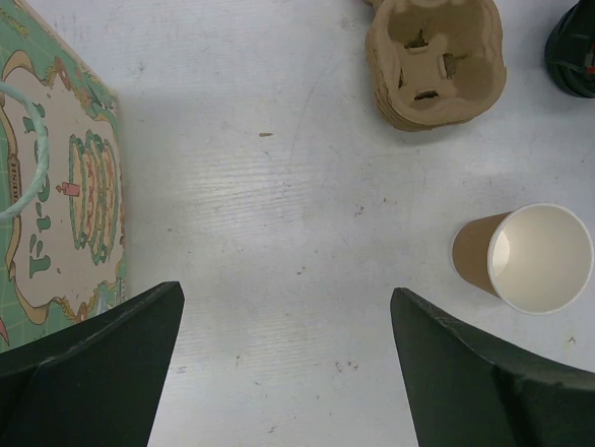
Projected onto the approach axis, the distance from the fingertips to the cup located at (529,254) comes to 15.7 cm.
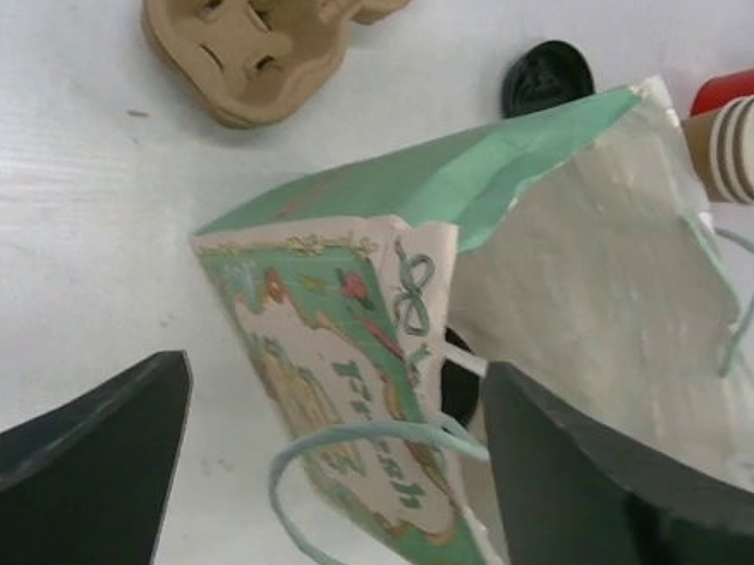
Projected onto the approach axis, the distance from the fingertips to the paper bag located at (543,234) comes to 16.6 cm.
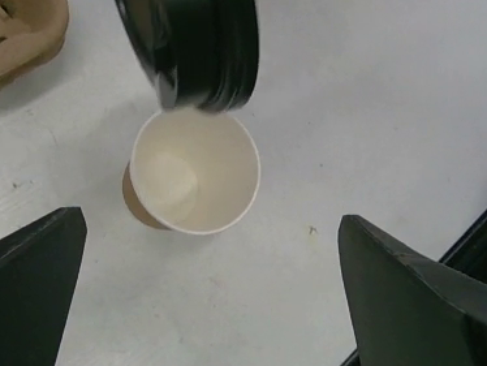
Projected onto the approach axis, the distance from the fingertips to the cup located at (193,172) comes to 18.2 cm.
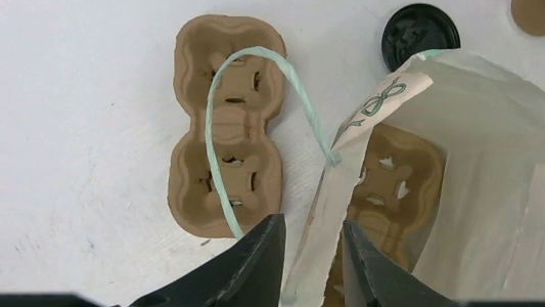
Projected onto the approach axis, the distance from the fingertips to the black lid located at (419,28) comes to 34.4 cm.
